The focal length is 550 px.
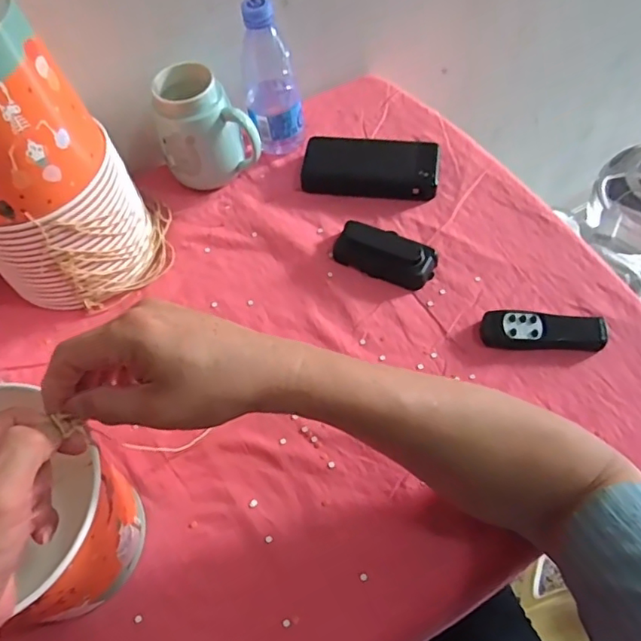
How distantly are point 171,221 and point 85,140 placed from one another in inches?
5.60

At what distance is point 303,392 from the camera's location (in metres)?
0.339

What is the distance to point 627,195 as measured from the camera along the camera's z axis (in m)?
1.116

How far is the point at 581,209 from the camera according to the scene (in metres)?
1.296

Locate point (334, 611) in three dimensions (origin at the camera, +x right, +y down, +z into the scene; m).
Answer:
(0.011, 0.230, 0.417)

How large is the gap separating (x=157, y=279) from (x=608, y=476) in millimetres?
476

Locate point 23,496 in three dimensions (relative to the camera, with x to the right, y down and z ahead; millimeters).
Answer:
(-158, 94, 288)

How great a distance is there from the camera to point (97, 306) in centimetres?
59.1

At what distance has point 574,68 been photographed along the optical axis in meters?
1.156

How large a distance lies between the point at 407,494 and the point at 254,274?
0.938ft

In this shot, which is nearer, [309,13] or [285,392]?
[285,392]

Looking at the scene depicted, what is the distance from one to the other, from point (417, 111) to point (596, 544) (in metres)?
0.572

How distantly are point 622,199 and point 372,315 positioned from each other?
81.1 cm

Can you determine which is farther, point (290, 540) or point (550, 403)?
point (550, 403)

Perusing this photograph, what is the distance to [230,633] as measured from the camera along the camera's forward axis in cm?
41.0

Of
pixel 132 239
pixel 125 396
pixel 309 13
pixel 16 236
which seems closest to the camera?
pixel 125 396

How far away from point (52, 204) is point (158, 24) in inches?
9.28

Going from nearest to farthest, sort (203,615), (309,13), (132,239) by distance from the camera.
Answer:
(203,615) < (132,239) < (309,13)

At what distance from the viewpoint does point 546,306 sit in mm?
561

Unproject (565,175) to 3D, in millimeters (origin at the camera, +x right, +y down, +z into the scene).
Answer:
(572, -332, 1322)

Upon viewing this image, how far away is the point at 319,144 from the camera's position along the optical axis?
2.181 feet

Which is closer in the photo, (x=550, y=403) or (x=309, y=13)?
(x=550, y=403)

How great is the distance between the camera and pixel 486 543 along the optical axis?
0.429 metres
